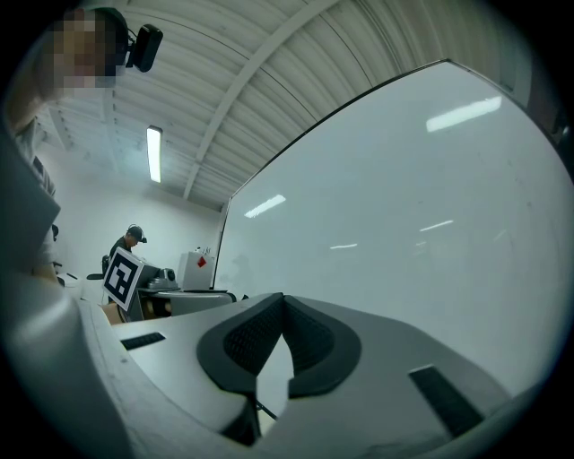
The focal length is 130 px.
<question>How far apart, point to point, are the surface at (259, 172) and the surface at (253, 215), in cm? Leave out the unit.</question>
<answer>22.5</answer>
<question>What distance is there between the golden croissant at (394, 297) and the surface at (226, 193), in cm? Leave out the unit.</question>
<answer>no golden croissant visible</answer>
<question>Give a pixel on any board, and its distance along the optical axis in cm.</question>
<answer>(404, 198), 16.5 cm</answer>
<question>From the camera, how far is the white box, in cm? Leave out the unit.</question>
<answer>172.4</answer>
